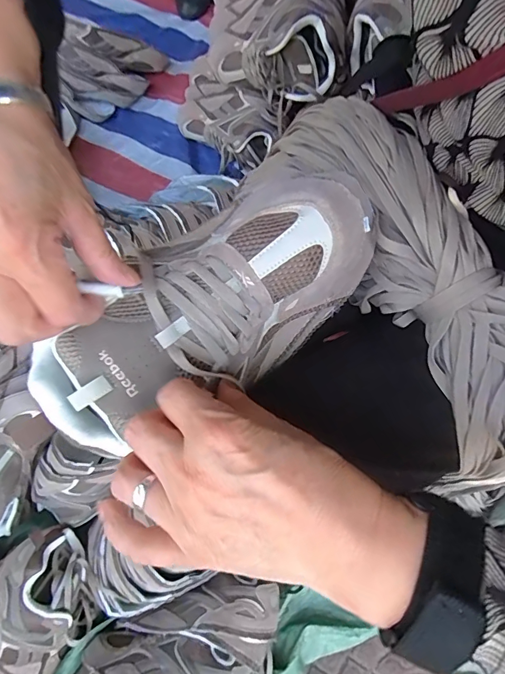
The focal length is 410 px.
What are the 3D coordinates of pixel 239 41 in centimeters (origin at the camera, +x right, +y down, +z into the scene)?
(-2.2, -49.3, 68.1)

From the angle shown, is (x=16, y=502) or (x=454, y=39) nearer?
(x=454, y=39)

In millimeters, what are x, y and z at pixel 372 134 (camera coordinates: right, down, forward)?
(90, -152, 306)

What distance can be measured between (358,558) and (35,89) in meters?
0.263

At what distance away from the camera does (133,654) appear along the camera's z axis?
0.590m

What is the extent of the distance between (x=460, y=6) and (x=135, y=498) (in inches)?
10.40

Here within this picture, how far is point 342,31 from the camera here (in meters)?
0.597

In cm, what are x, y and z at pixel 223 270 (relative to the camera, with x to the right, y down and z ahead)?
(-1.9, -4.4, 26.8)

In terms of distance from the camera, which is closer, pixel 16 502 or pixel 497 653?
pixel 497 653

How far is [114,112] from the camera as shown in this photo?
3.260 feet

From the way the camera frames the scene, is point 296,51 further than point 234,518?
Yes

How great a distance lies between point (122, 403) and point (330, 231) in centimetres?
16.9

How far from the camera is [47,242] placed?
7.77 inches

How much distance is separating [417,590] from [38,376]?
0.247m

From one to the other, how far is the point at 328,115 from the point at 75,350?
10.85 inches

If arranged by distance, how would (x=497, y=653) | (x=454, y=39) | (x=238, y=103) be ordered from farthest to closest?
(x=238, y=103)
(x=454, y=39)
(x=497, y=653)

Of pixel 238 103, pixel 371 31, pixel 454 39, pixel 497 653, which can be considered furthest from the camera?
pixel 238 103

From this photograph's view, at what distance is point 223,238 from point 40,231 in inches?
4.73

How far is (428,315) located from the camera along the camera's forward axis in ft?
0.934

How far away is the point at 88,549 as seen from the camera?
63.2cm

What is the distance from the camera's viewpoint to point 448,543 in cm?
16.6

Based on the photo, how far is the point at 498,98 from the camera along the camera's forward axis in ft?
0.650

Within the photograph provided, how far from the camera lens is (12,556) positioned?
590mm
